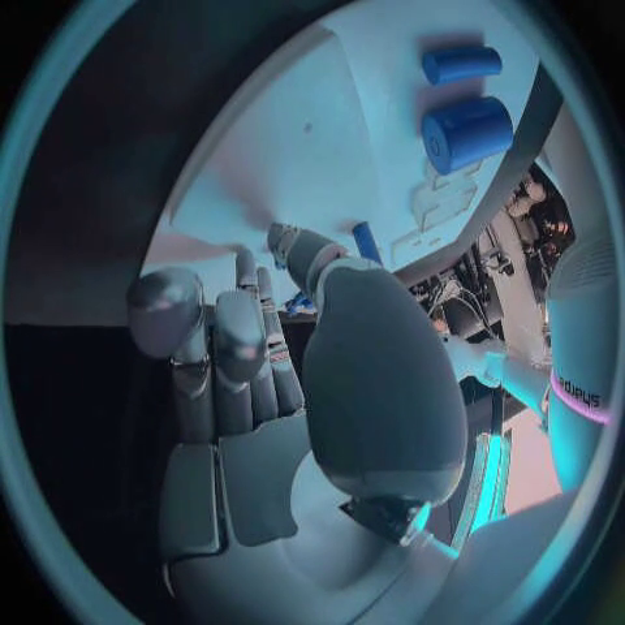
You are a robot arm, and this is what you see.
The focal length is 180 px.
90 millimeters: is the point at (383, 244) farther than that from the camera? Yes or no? yes
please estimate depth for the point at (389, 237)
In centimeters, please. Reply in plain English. The z-distance from the camera to the point at (389, 237) is 20.7 centimeters.
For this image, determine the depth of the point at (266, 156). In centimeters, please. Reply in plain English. In this image, the depth of the point at (266, 156) is roughly 7.2 centimeters.
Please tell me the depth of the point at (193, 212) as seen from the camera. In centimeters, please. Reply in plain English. The estimated depth of the point at (193, 212) from the camera is 8.1 centimeters.
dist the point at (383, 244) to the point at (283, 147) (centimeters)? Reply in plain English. The distance of the point at (383, 244) from the point at (283, 147) is about 18.5 centimeters.
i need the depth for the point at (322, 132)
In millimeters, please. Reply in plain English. From the lens, the point at (322, 132) is about 72 millimeters away.
